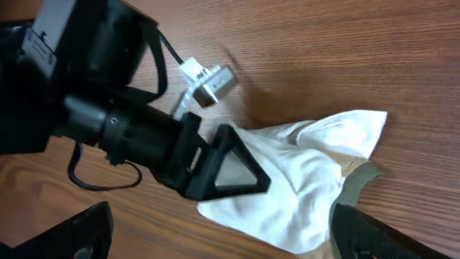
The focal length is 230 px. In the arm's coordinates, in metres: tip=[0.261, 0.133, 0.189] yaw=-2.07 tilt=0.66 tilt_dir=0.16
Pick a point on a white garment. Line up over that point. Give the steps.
White garment: at (309, 153)
Where the gripper would land: (298, 172)
Offset right in the image ≈ 0.013 m
Offset up in the image ≈ 0.021 m
Image right, in the arm's axes = (cos(yaw), sin(yaw)) = (cos(-2.07), sin(-2.07)) = (-0.479, -0.878)
Image up, in the arm's axes = (-sin(yaw), cos(yaw)) = (0.878, -0.479)
Move = offset right × image right + offset up × image up = 0.013 × (-0.479, -0.878) + 0.021 × (0.878, -0.479) = (0.012, -0.021) m
Target = tip + move = (0.261, 0.133) + (0.012, -0.021) = (0.273, 0.112) m
Distance to move = √(0.012² + (-0.021)²) = 0.024 m
Lined up already (within 0.02 m)? 0.024 ≥ 0.02, so no
